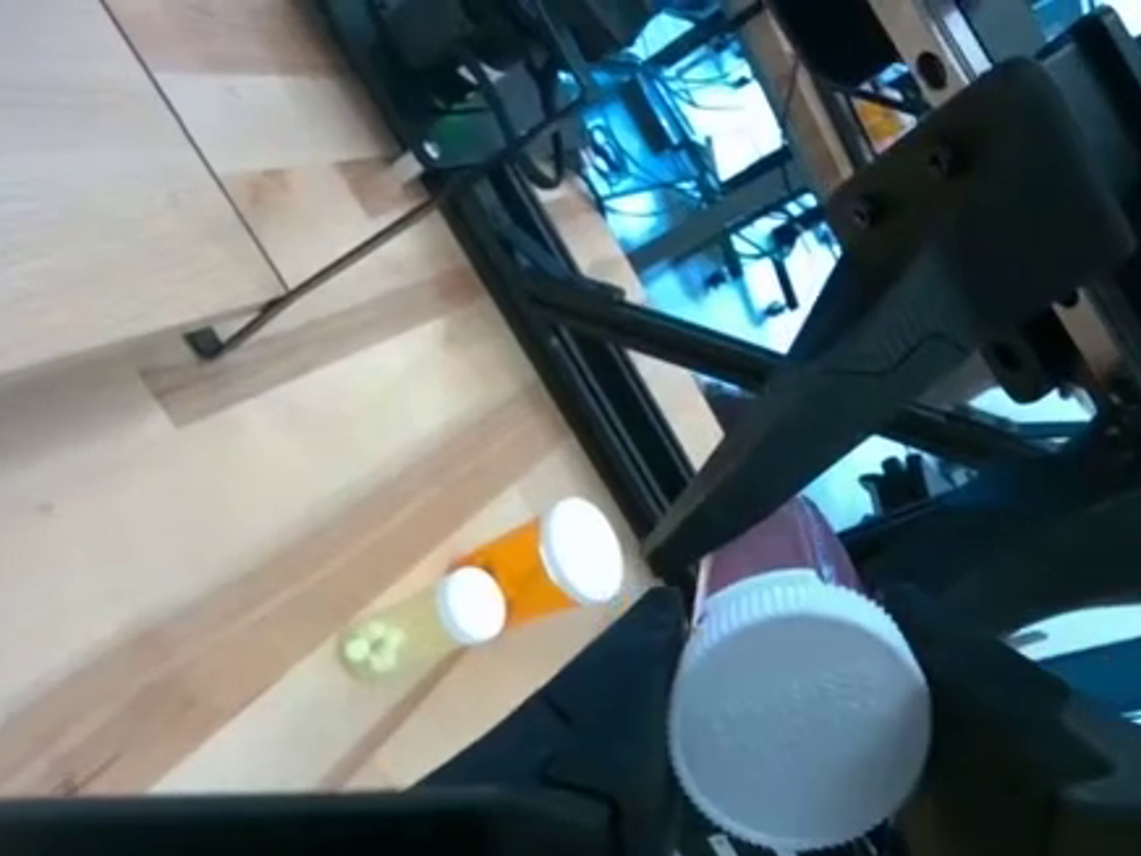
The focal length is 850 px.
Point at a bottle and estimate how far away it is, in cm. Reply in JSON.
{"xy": [451, 616], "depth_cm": 28.4}
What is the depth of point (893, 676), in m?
0.079
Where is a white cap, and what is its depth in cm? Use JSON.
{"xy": [584, 561], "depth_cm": 34.8}
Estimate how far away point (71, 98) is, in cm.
25.1
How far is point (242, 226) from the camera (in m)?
0.288
